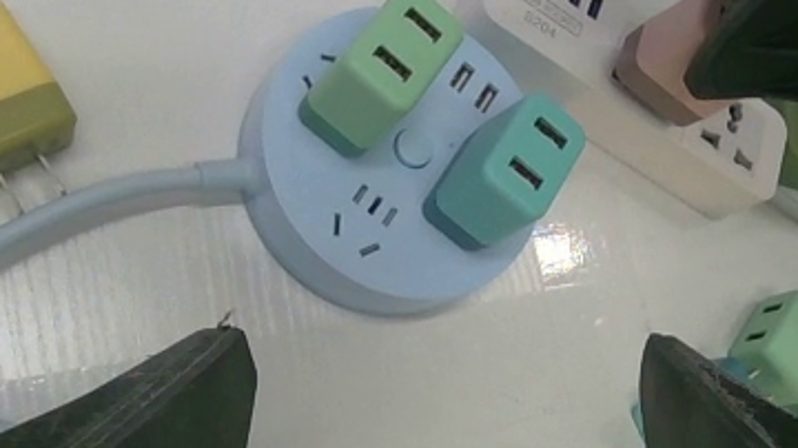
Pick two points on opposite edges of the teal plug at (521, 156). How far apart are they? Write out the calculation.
Actual size ~ 5.7 cm
Edges: (457, 243), (559, 106)
Apparent size = sqrt((559 - 457)**2 + (243 - 106)**2) = 171 px
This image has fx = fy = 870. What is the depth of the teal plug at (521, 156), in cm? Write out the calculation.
Depth = focal length * actual size / apparent size = 870 * 5.7 / 171 = 29.0 cm
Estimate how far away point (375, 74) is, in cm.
24.9
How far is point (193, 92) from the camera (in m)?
0.299
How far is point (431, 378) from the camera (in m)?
0.316
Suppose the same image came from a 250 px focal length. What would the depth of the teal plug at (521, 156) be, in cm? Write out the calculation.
Depth = focal length * actual size / apparent size = 250 * 5.7 / 171 = 8.3 cm
